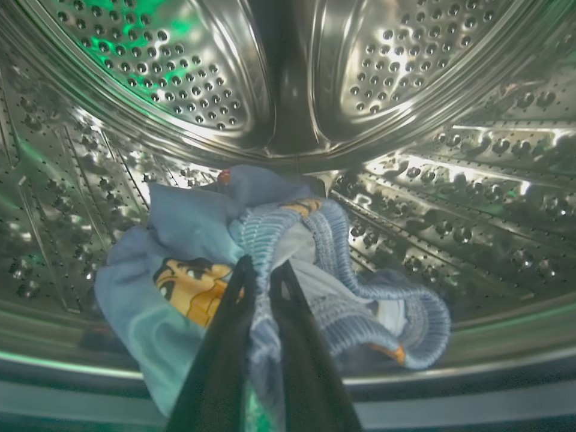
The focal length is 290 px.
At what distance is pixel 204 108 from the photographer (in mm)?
341

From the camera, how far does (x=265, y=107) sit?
0.34 meters

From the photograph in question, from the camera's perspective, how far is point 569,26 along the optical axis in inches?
9.54

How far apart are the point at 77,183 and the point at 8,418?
212 mm

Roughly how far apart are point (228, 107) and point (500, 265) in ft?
0.99

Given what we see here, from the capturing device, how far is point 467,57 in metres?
0.30

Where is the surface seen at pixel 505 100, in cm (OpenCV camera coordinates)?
(20.1, -10.7, 28.1)

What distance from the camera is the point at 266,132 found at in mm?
359

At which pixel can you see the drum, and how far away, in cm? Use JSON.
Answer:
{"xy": [158, 77], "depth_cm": 31.3}

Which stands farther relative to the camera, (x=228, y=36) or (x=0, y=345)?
(x=228, y=36)

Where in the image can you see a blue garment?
(188,222)

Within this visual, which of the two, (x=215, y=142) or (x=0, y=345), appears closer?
(x=0, y=345)

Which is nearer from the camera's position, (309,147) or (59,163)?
(59,163)

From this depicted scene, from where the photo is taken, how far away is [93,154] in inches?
11.18

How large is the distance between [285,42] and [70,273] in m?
0.28

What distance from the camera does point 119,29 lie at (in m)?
0.28

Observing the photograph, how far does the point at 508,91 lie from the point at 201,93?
305 mm

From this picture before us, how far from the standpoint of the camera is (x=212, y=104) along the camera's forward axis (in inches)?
13.27

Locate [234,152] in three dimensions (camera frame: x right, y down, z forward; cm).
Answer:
(-6.8, -8.0, 36.9)
